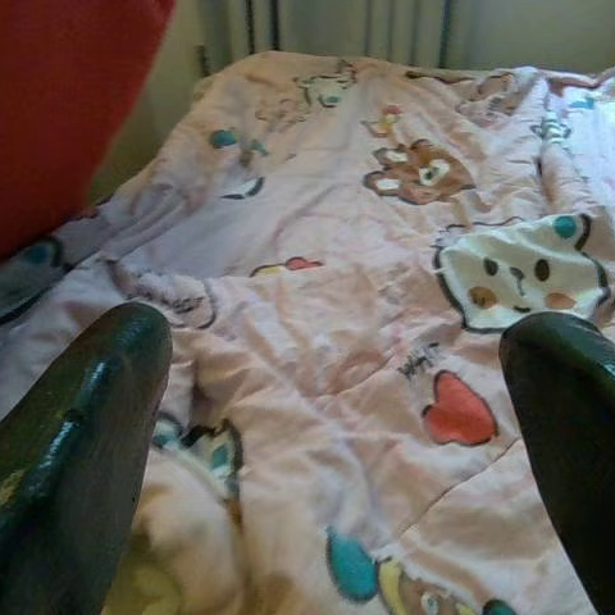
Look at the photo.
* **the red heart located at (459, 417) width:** 5.7cm
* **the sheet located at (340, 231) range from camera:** 72.7cm
